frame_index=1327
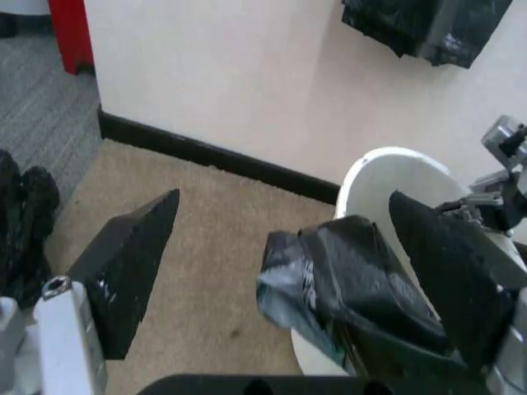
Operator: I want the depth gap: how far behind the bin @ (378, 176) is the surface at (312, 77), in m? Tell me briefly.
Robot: Around 0.183m, I think.
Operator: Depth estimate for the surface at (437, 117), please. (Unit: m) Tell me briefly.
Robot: Depth: 0.566m.
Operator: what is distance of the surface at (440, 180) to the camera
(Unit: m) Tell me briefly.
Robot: About 0.345m.
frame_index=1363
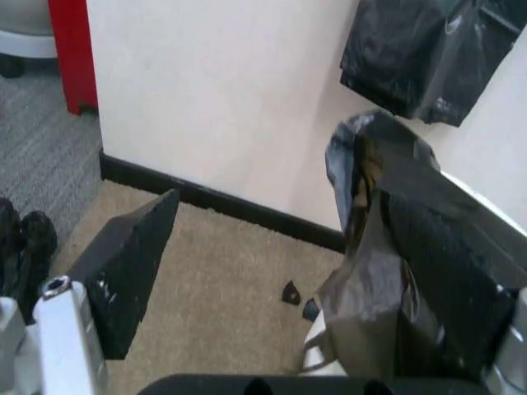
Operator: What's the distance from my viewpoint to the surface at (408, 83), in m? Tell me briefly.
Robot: Close to 0.381m.
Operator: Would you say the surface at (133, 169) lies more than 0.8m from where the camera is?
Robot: No
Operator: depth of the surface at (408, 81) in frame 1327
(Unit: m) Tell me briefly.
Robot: 0.529m or so.
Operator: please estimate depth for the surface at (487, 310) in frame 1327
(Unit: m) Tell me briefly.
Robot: I'd estimate 0.076m.
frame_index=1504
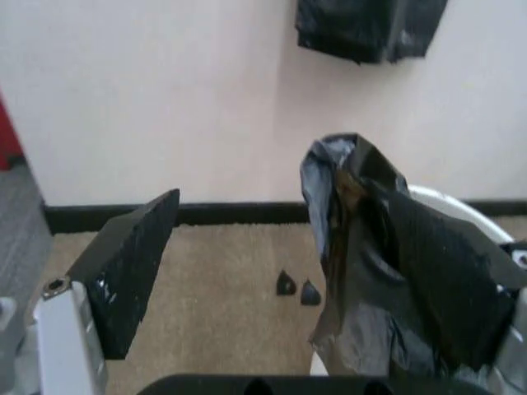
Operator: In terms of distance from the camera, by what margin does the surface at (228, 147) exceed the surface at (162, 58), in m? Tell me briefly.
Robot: by 0.111m
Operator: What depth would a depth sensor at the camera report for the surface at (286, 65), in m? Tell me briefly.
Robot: Roughly 0.470m from the viewpoint.
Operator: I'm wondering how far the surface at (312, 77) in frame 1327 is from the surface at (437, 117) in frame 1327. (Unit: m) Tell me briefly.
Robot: About 0.281m, straight-line.
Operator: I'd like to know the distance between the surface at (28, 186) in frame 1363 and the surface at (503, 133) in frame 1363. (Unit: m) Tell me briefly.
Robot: They're about 1.007m apart.
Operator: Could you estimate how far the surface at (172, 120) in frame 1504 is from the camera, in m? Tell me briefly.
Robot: The surface at (172, 120) in frame 1504 sits about 0.483m away.
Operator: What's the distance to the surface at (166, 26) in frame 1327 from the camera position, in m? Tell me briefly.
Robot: 0.498m or so.
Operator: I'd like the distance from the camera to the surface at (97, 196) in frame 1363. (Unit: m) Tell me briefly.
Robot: 0.613m.
